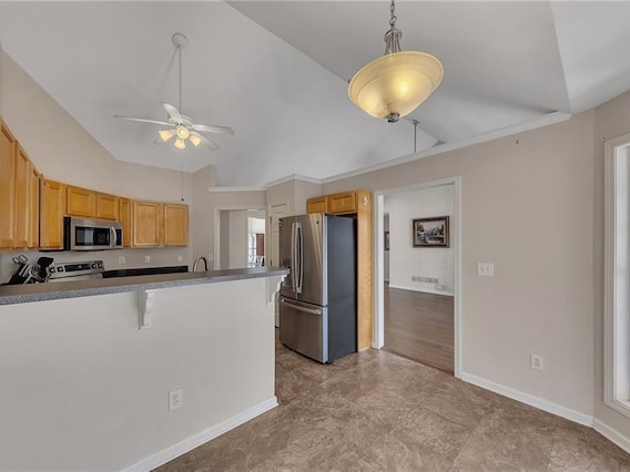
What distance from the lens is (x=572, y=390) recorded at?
221 centimetres

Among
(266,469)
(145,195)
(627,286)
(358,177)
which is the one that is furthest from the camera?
(145,195)

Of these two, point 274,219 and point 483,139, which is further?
point 274,219

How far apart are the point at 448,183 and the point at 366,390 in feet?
7.27

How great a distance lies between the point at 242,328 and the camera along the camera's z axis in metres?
2.12

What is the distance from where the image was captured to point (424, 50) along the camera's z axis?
213 cm

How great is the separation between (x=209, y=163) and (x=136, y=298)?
3.85 m

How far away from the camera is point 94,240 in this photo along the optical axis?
3520 mm

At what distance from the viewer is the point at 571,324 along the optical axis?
221 centimetres

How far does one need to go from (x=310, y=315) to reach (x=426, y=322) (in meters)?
2.39

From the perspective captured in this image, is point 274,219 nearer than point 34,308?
No

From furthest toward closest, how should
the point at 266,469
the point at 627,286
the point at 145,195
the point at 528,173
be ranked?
the point at 145,195 → the point at 528,173 → the point at 627,286 → the point at 266,469

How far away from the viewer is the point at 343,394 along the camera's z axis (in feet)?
8.27

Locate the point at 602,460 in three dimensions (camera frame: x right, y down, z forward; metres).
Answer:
(1.82, 1.42, 1.80)

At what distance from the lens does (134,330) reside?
5.27ft

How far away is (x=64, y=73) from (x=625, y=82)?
4.82 metres

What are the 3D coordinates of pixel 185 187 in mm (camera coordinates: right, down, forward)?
(-2398, -891, 5082)

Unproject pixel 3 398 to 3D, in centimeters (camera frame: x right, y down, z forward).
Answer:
(-140, 73, 121)

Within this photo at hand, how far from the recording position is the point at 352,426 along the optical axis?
208cm

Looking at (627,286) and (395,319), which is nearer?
(627,286)

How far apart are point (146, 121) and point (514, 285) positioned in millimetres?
3589

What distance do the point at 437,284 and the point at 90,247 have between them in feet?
22.5

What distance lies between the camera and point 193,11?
8.86 ft
